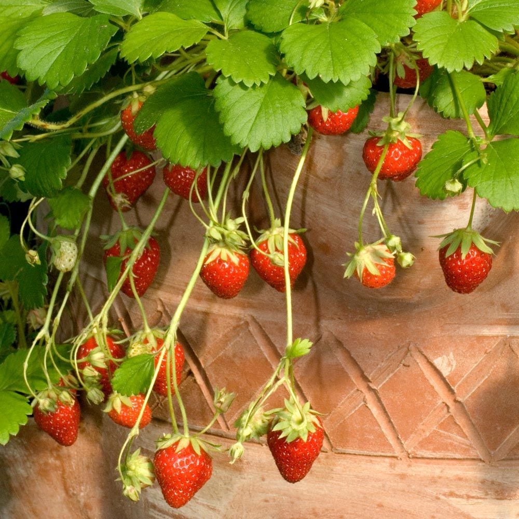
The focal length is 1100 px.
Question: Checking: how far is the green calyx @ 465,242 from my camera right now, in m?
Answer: The camera is separated from the green calyx @ 465,242 by 0.522 m.

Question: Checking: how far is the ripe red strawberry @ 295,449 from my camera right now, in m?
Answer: The camera is separated from the ripe red strawberry @ 295,449 by 0.529 m.

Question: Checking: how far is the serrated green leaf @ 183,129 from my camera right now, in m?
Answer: The camera is separated from the serrated green leaf @ 183,129 by 0.518 m.

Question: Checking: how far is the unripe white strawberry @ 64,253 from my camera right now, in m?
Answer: The camera is separated from the unripe white strawberry @ 64,253 by 0.576 m.

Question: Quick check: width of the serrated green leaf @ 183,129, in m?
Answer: The width of the serrated green leaf @ 183,129 is 0.047 m.

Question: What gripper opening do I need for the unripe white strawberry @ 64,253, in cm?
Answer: The real-world width of the unripe white strawberry @ 64,253 is close to 1.2 cm.

